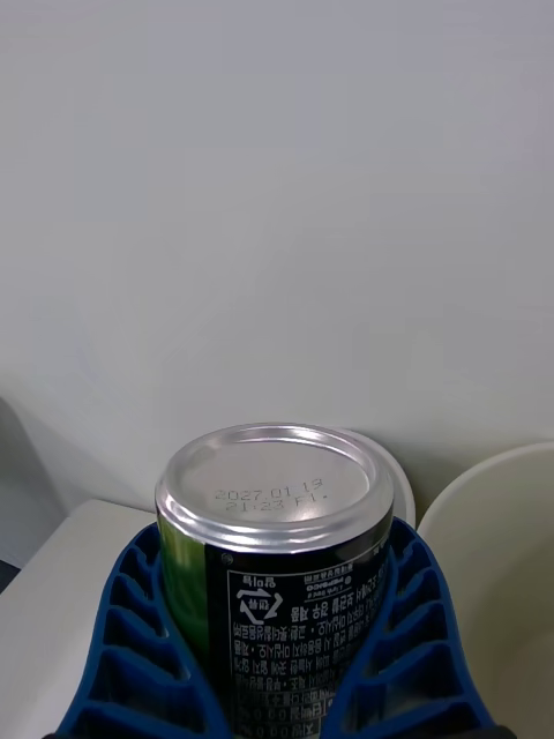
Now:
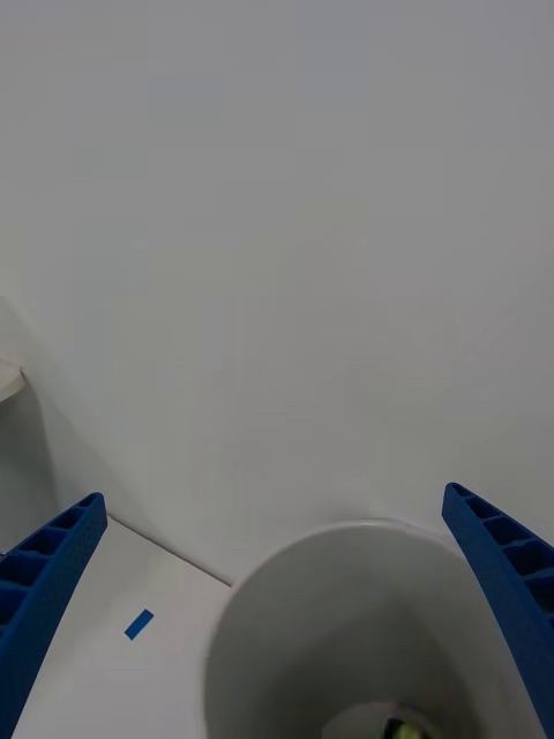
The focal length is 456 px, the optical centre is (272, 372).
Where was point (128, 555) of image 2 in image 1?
[132, 531]
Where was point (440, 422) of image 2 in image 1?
[315, 343]
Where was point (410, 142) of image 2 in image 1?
[217, 130]
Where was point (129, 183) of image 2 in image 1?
[31, 208]
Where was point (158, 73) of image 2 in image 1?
[22, 114]
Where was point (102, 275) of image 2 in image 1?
[35, 291]
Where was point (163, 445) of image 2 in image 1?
[129, 424]
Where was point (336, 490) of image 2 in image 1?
[266, 422]
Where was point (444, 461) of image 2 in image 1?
[330, 374]
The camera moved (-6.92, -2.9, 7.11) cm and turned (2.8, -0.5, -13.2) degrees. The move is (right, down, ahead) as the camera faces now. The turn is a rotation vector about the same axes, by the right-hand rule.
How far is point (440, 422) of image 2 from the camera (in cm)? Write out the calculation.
In image 1: (315, 343)
Lens distortion: small
Without the rotation = (315, 343) rotated by (-2.8, 0.5, 13.2) degrees = (322, 376)
Parallax in x = 322 - 440 = -118 px
Pixels from centre = 322 - 272 = 50 px
Depth = (focal length × move right - pixels from centre × move ahead) / parallax = (456 × (-6.92) - 50 × 7.11) / (-118) = (-3155.52 - 355.5) / (-118) = -3511.02 / (-118) = 29.8 cm
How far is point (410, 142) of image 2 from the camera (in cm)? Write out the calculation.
In image 1: (217, 130)
Lens distortion: small
Without the rotation = (217, 130) rotated by (-2.8, 0.5, 13.2) degrees = (275, 152)
Parallax in x = 275 - 410 = -135 px
Pixels from centre = 275 - 272 = 3 px
Depth = (focal length × move right - pixels from centre × move ahead) / parallax = (456 × (-6.92) - 3 × 7.11) / (-135) = (-3155.52 - 21.33) / (-135) = -3176.85 / (-135) = 23.5 cm
